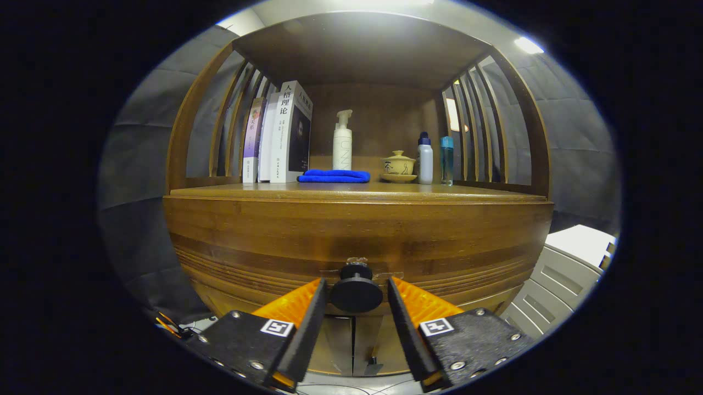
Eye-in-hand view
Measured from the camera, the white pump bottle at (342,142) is fifteen inches away.
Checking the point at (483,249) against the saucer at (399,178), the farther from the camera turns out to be the saucer at (399,178).
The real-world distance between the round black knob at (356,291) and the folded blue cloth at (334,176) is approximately eleven inches.
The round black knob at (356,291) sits four inches from the camera.
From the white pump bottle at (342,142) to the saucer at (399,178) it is six inches.
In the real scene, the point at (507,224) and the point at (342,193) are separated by seven inches, point to point.
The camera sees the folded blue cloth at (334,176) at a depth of thirteen inches.
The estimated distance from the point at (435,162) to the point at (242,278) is twenty-one inches.
